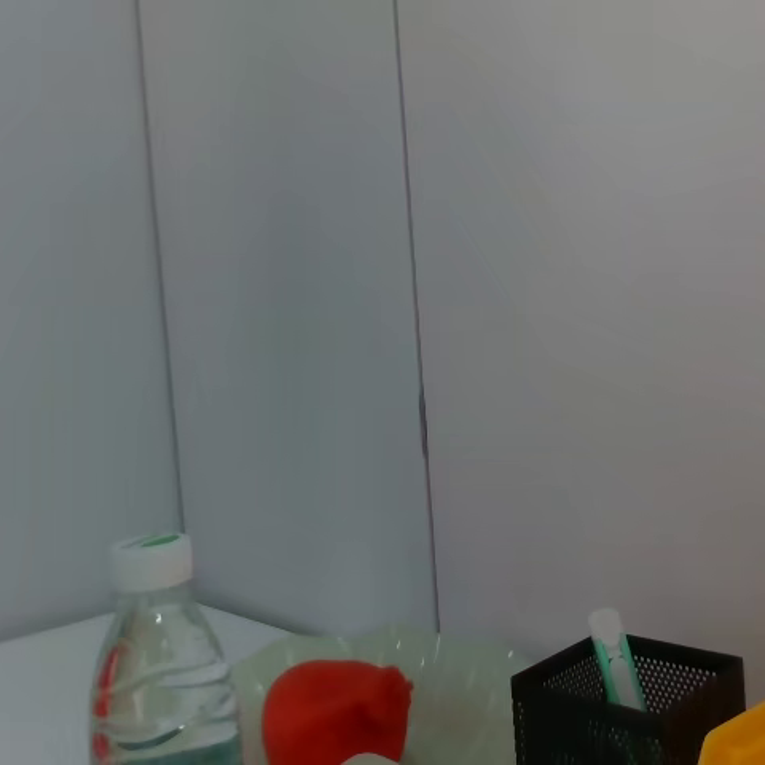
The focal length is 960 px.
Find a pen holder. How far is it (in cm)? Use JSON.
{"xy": [564, 717], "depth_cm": 38.7}
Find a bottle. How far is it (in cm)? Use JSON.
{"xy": [164, 700], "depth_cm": 38.9}
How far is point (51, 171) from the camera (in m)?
0.887
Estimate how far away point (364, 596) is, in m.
0.763
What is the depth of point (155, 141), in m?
0.934
